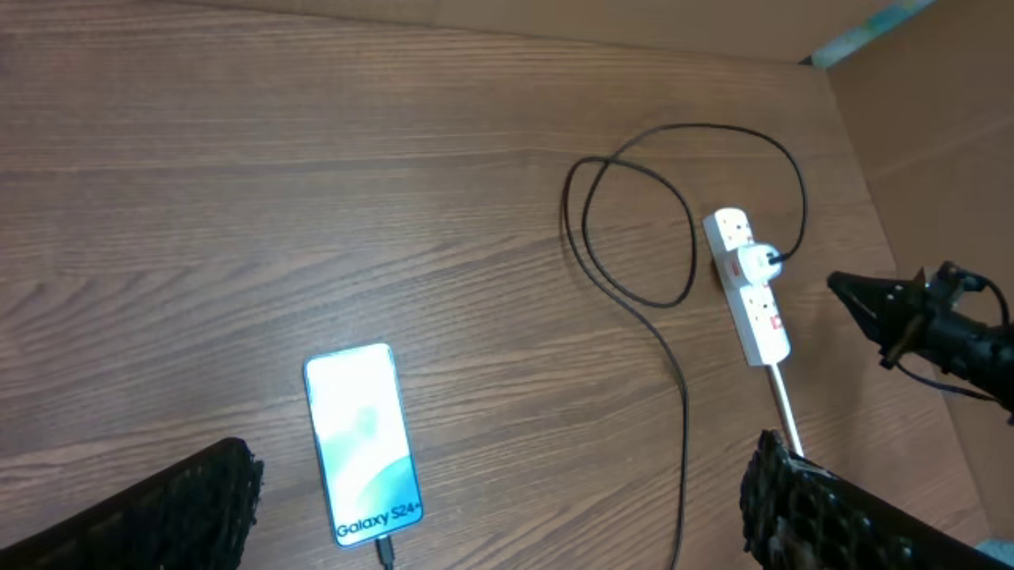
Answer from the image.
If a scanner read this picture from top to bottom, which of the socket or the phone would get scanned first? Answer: the socket
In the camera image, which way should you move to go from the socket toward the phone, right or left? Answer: left
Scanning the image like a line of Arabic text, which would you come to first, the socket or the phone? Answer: the socket
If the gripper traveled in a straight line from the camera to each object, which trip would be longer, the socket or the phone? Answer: the socket
